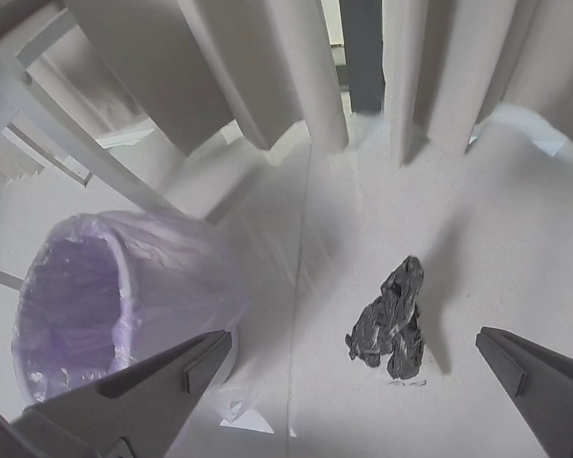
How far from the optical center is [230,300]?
282 millimetres

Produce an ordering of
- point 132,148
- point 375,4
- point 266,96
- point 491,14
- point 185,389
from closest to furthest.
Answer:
point 185,389, point 491,14, point 375,4, point 266,96, point 132,148

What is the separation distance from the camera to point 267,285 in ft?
1.45

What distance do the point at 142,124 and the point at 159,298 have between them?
67.8cm

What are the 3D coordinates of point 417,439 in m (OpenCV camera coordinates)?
(0.164, 0.304, 0.290)

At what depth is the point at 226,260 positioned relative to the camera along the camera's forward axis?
1.022ft

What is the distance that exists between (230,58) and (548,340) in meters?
0.64

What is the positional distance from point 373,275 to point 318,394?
0.653ft

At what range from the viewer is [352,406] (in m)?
0.34

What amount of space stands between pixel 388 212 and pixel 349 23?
12.90 inches

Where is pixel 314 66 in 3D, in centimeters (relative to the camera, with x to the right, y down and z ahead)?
(2.8, -20.7, 30.3)

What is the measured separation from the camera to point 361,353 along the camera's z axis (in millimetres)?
285

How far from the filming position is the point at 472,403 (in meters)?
0.28

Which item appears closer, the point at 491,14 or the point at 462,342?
the point at 491,14

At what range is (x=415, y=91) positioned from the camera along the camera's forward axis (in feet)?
0.91

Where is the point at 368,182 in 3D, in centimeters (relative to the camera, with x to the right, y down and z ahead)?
(14.8, -8.3, 46.0)

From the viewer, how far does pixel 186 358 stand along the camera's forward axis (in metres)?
0.08

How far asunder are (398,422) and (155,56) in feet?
2.22

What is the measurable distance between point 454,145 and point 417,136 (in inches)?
4.06

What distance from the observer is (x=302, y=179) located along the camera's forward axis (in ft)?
1.65

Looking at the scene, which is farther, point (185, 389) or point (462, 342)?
point (462, 342)

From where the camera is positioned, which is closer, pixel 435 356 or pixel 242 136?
pixel 435 356

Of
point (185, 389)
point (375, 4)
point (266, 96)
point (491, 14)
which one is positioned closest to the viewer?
point (185, 389)
